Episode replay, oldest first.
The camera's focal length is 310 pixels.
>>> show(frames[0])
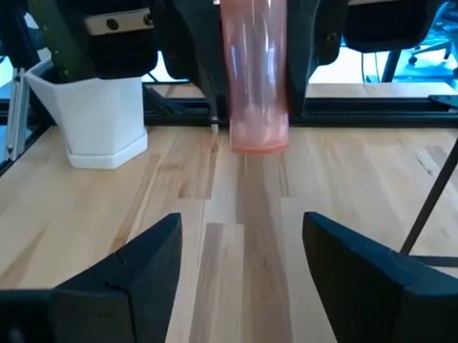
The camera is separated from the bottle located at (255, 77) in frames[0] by 11.2 cm.
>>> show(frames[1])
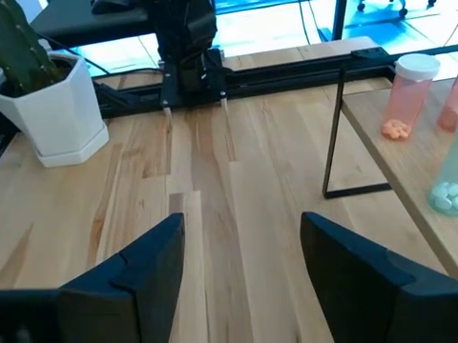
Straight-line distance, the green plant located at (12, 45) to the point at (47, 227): 24.2 cm.
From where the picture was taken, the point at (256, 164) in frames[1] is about 45.9 cm away.
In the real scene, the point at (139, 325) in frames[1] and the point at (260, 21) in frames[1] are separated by 353.2 cm, point to point.
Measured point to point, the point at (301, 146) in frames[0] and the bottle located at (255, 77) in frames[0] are 39.2 cm apart.
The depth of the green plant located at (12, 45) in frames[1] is 37.9 cm.
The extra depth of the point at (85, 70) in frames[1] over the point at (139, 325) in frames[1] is 40.2 cm.
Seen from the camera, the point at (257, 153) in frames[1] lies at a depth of 47.6 cm.
